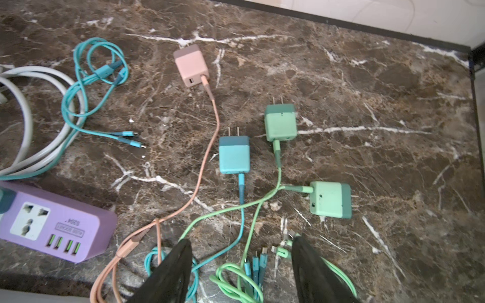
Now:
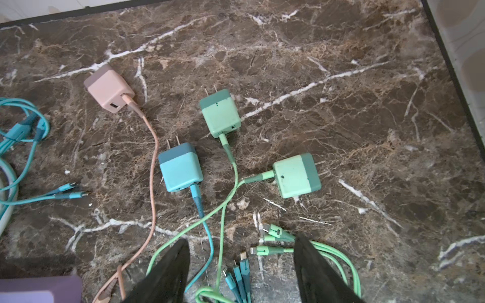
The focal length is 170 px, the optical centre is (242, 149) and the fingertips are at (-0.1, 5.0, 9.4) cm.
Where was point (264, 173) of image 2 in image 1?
[304, 187]
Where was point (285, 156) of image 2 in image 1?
[322, 179]
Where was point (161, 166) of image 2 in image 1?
[219, 148]
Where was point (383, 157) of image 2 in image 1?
[405, 212]
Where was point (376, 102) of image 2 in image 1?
[412, 163]
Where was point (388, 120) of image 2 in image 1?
[418, 182]
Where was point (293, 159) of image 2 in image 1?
[333, 184]
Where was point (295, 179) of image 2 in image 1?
[331, 202]
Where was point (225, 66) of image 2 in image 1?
[292, 84]
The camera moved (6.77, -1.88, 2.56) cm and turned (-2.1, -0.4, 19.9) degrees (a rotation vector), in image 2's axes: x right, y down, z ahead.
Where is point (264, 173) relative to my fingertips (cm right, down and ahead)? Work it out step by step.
Same point in image 1: (304, 187)
Lens distortion: small
Without the rotation = (304, 187) rotated by (2.1, 0.4, -19.9) degrees = (313, 157)
Parallax in x = 313 - 264 = 49 px
Pixels from centre = 313 - 242 = 71 px
Depth = (focal length * move right - pixels from centre * move ahead) / parallax = (170 * 6.77 - 71 * 2.56) / 49 = (1150.9 - 181.76) / 49 = 969.14 / 49 = 19.8 cm
Right of the camera: about 2.6 cm
Down from the camera: about 2.6 cm
From the fingertips = (right, down, depth) - fingertips = (2.6, 2.6, 19.8) - (-0.1, 5.0, 9.4) = (2.7, -2.4, 10.4) cm
Is that point where the fingertips would close? no
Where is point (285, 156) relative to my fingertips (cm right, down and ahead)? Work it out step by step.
Same point in image 1: (322, 179)
Lens distortion: small
Without the rotation = (322, 179) rotated by (2.1, 0.4, -19.9) degrees = (328, 144)
Parallax in x = 328 - 285 = 43 px
Pixels from centre = 328 - 242 = 86 px
Depth = (focal length * move right - pixels from centre * move ahead) / parallax = (170 * 6.77 - 86 * 2.56) / 43 = (1150.9 - 220.16) / 43 = 930.74 / 43 = 21.6 cm
Right of the camera = (x - centre x) * depth / focal length = (285 - 242) * 21.6 / 170 = 5.5 cm
Down from the camera = (y - centre y) * depth / focal length = (156 - 149) * 21.6 / 170 = 0.9 cm
From the fingertips = (right, down, depth) - fingertips = (5.5, 0.9, 21.6) - (-0.1, 5.0, 9.4) = (5.6, -4.1, 12.2) cm
Is that point where the fingertips would close? no
